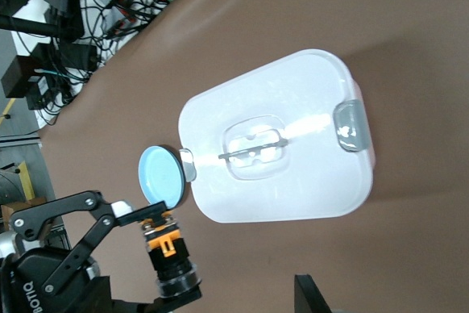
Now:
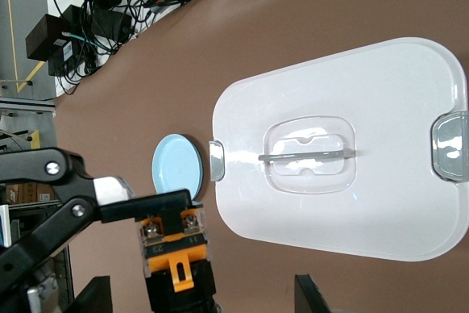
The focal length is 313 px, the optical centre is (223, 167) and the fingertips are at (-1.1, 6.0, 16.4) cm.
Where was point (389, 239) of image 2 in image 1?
[321, 202]
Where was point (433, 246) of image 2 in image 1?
[350, 201]
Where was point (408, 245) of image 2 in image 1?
[334, 204]
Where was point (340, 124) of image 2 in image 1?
[274, 121]
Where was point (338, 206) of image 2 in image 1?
[283, 184]
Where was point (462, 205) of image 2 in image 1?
[362, 168]
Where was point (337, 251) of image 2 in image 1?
[287, 219]
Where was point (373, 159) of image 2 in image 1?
[300, 144]
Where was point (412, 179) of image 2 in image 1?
[328, 155]
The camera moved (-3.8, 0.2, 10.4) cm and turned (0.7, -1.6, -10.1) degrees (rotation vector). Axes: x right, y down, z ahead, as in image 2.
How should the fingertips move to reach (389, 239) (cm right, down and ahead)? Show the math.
In image 1: (321, 202)
Lens distortion: small
Corrected for the turn = (321, 202) rotated by (-0.7, 1.6, 10.1) degrees = (323, 224)
Parallax in x = 323 - 389 = -66 px
Pixels from centre = 323 - 223 = 100 px
Depth = (focal length · move right - pixels from centre · move ahead) / parallax = (313 · (-3.8) - 100 · 10.4) / (-66) = (-1189.4 - 1040) / (-66) = -2229.4 / (-66) = 33.8 cm
Right of the camera ≈ 18.1 cm
Down from the camera ≈ 7.8 cm
Offset = (right, down, depth) - fingertips = (18.1, 7.8, 33.8) - (-1.1, 6.0, 16.4) = (19.2, 1.8, 17.4) cm
If I closed now, would that point be between the fingertips? no
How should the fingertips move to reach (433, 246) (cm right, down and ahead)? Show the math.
In image 1: (350, 201)
Lens distortion: small
Corrected for the turn = (350, 201) rotated by (-0.7, 1.6, 10.1) degrees = (352, 228)
Parallax in x = 352 - 433 = -81 px
Pixels from centre = 352 - 223 = 129 px
Depth = (focal length · move right - pixels from centre · move ahead) / parallax = (313 · (-3.8) - 129 · 10.4) / (-81) = (-1189.4 - 1341.6) / (-81) = -2531 / (-81) = 31.2 cm
Right of the camera ≈ 21.2 cm
Down from the camera ≈ 8.0 cm
Offset = (right, down, depth) - fingertips = (21.2, 8.0, 31.2) - (-1.1, 6.0, 16.4) = (22.3, 2.0, 14.8) cm
If I closed now, would that point be between the fingertips? no
